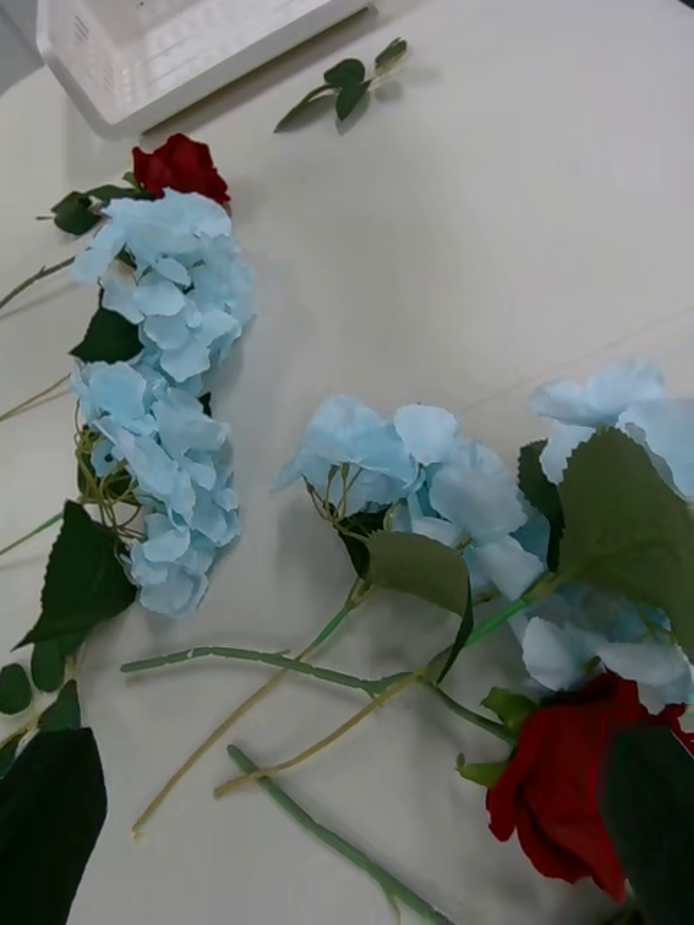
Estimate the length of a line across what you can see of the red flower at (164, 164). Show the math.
Actual size ≈ 7.5 cm
Edge pixels: (133, 162), (216, 169)
Apparent size = √((216 - 133)² + (169 - 162)²) = 83 px
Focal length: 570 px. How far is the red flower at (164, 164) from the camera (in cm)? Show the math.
Distance = focal length · actual size / apparent size = 570 · 7.5 / 83 = 51.5 cm
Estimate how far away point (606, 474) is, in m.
0.193
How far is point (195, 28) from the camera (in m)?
0.724
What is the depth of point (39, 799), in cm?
8.3
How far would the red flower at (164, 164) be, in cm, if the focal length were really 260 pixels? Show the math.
Distance = focal length · actual size / apparent size = 260 · 7.5 / 83 = 23.5 cm
